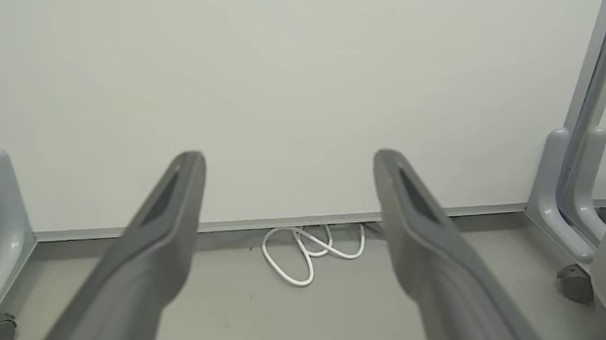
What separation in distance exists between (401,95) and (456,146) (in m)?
0.15

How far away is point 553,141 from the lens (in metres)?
0.81

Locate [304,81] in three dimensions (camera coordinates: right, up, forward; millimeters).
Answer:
(4, 139, 693)

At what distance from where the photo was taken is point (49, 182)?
73.1cm

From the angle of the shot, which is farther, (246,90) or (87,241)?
(87,241)

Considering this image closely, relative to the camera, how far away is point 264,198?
2.628 ft

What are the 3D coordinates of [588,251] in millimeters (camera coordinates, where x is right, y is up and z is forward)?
(499, -141, 788)

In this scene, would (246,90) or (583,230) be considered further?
(583,230)

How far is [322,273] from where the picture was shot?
0.83 meters

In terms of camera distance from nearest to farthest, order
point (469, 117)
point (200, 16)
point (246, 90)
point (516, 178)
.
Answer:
point (200, 16) < point (246, 90) < point (469, 117) < point (516, 178)

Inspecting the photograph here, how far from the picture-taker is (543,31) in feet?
2.30

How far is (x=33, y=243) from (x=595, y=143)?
102.0 cm

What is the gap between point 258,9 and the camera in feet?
2.06

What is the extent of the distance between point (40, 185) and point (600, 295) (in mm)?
861

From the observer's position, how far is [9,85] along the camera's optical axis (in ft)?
2.10

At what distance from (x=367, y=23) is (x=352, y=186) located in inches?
11.48

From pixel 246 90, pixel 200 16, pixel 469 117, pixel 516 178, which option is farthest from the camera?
pixel 516 178

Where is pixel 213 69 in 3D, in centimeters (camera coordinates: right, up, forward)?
(-13.3, 15.2, 66.5)

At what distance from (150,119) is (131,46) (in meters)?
0.12

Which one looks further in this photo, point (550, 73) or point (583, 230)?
point (583, 230)

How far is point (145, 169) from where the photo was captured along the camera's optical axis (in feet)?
2.42

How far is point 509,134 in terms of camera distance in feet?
2.61

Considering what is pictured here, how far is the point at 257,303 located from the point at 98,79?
0.44 m
